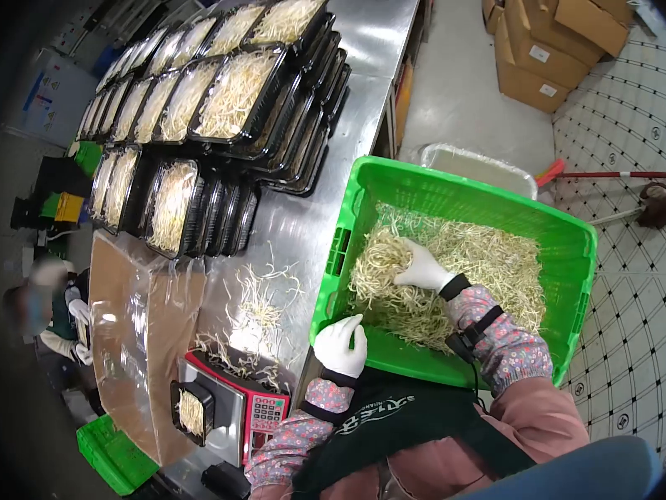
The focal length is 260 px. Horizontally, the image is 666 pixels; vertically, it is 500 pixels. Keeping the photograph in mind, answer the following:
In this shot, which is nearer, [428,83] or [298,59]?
[298,59]

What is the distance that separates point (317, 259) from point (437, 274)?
26.7cm

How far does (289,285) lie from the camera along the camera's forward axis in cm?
58.9

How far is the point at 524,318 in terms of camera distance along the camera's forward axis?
0.499 metres

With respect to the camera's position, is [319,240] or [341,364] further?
[319,240]

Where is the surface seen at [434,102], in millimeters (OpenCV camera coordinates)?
(625, -923, 1320)

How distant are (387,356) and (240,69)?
0.583m

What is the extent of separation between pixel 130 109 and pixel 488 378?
3.085 feet

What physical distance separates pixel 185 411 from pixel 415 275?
24.86 inches

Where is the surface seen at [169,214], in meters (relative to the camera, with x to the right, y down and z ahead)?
(-0.300, -0.064, 0.398)

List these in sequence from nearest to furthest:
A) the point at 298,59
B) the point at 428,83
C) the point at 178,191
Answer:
the point at 298,59 → the point at 178,191 → the point at 428,83

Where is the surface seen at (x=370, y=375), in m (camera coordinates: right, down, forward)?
(0.099, 0.343, 0.639)

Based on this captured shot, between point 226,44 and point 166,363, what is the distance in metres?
0.751

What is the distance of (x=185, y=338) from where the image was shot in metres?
0.601

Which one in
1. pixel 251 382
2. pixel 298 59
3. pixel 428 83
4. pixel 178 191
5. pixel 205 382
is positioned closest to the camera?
pixel 298 59

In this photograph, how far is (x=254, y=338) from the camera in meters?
0.608

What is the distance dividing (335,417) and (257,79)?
56.9 cm

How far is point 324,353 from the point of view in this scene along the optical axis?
45.5cm

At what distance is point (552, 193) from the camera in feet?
3.803

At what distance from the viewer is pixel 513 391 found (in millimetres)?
230

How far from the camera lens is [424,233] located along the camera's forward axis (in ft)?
2.375

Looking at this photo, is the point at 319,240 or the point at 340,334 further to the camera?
the point at 319,240

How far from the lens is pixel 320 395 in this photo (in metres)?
0.405
